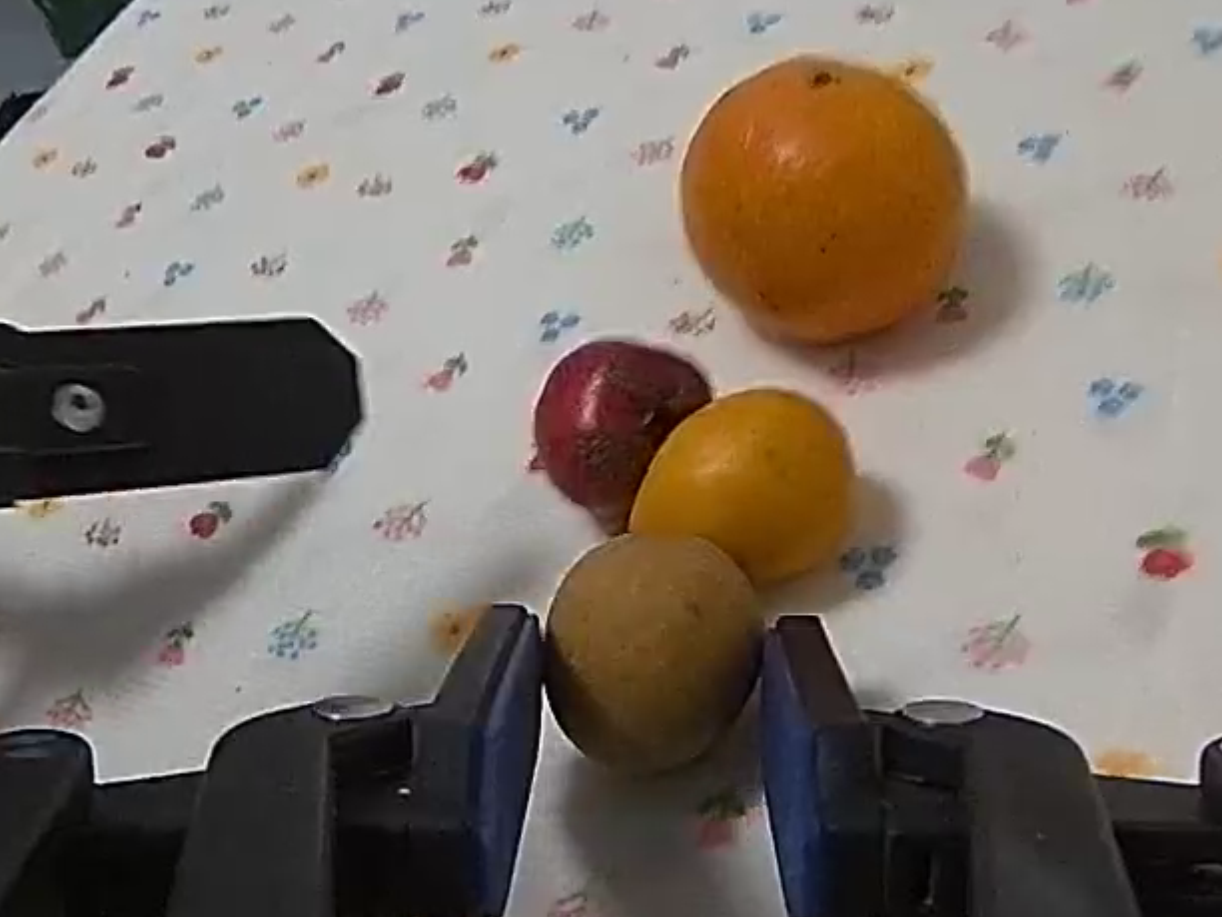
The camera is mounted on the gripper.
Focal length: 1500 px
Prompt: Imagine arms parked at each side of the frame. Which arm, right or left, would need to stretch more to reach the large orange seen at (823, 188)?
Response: left

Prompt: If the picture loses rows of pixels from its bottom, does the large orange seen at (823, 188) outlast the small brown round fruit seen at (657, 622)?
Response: yes

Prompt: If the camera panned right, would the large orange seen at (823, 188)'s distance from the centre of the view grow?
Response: no

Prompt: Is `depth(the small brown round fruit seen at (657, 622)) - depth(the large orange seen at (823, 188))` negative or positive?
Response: negative

